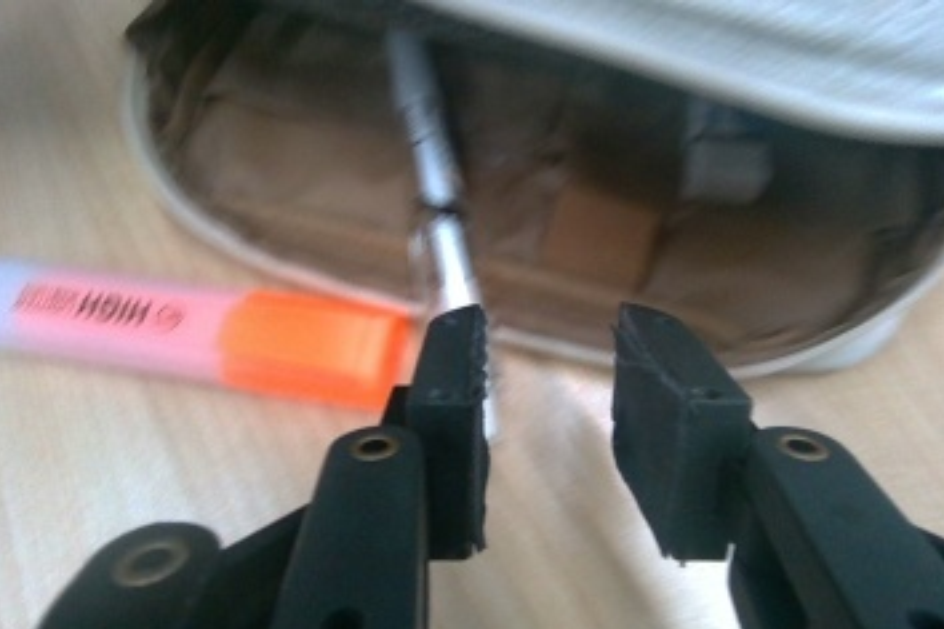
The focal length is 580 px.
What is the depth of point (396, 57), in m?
0.18
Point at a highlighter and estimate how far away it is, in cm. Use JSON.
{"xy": [276, 342], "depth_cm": 13.7}
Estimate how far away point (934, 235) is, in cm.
13.4
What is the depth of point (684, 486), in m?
0.07
